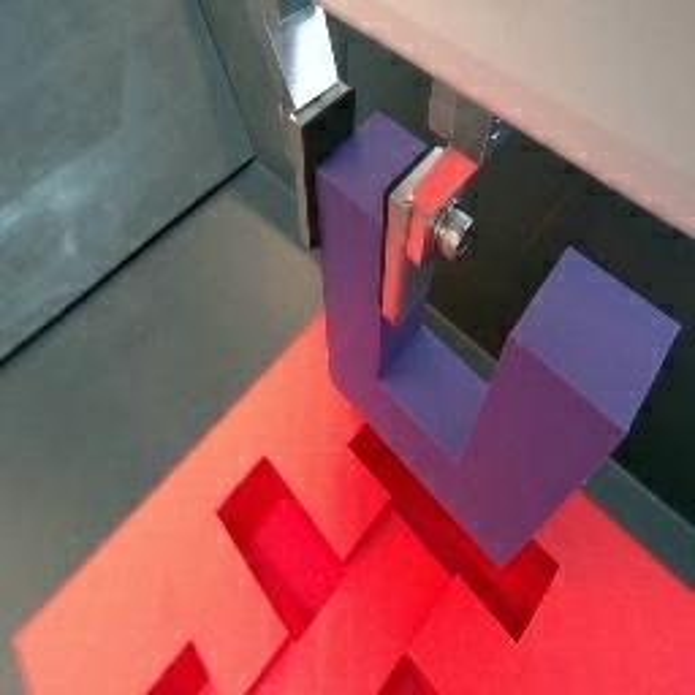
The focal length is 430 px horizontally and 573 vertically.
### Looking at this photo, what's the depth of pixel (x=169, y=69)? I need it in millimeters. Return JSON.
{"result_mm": 418}

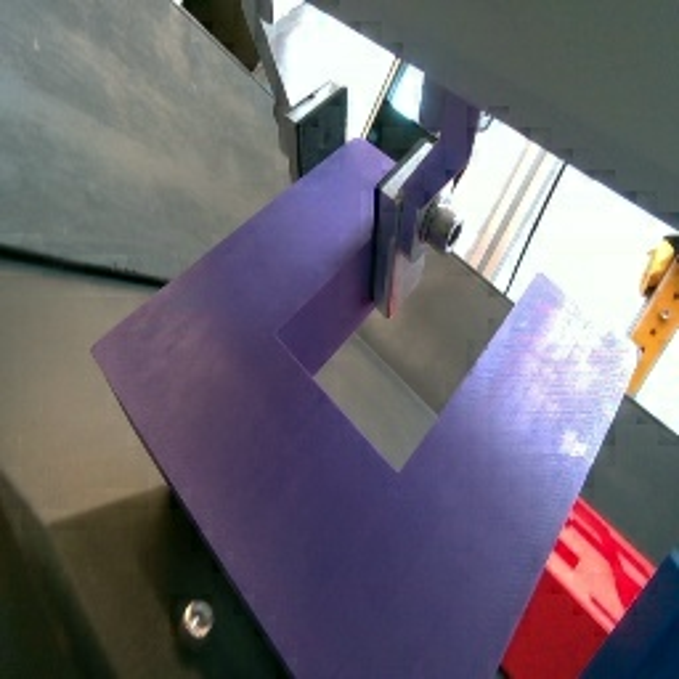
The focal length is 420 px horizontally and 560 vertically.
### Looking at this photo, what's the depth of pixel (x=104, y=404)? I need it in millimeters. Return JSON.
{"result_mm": 193}

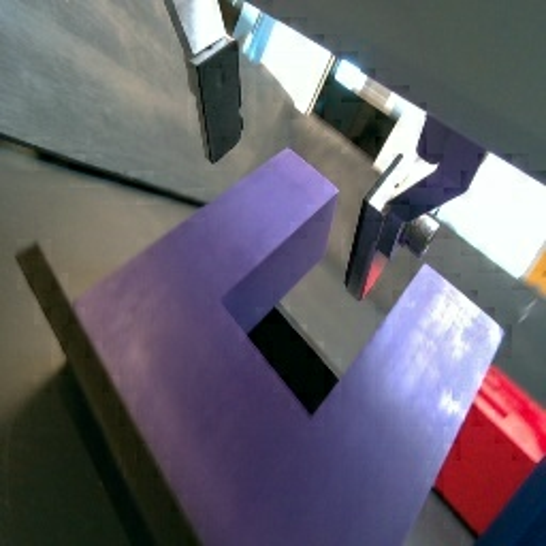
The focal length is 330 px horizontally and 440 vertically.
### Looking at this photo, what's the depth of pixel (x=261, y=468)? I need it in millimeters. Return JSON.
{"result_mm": 80}

